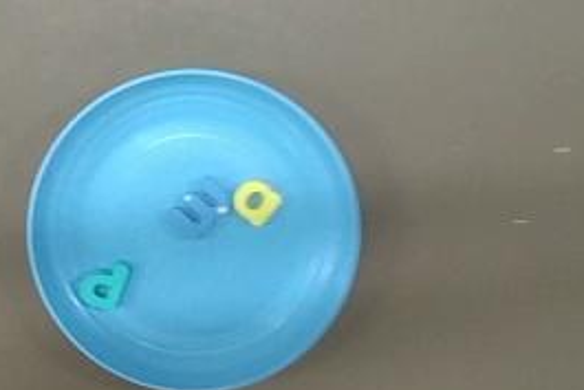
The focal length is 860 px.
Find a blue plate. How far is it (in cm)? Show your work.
Position in the image: (186, 289)
Opposite edges: (27, 232), (360, 232)
Span in pixels = 360 - 27 = 333 px
Physical span ≈ 19.9 cm
Distance from the camera = focal length · physical span / span in pixels = 860 · 19.9 / 333 = 51.4 cm
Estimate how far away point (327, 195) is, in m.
0.52
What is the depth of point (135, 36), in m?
0.52
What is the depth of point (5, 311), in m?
0.54
